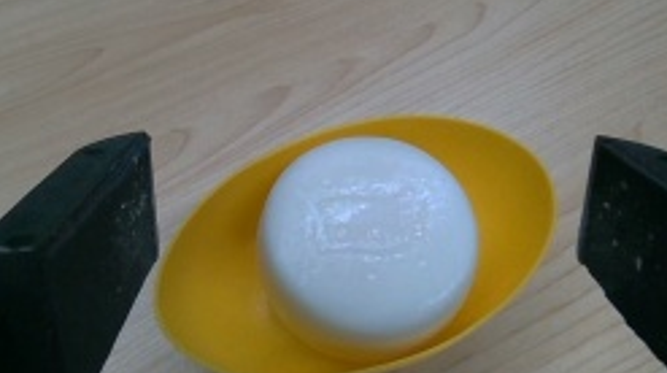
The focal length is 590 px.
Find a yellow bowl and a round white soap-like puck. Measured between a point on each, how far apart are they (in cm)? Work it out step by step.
Yellow bowl: at (220, 325), depth: about 17.5 cm
Round white soap-like puck: at (368, 228), depth: about 16.7 cm
Difference across the image: about 5.3 cm
Depth difference = 17.5 - 16.7 = 0.8 cm
Straight-line distance = sqrt(difference across the image^2 + depth difference^2) = sqrt(5.3^2 + 0.8^2) = 5.4 cm
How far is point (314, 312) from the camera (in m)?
0.16
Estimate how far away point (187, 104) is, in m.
0.27
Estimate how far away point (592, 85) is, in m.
0.28
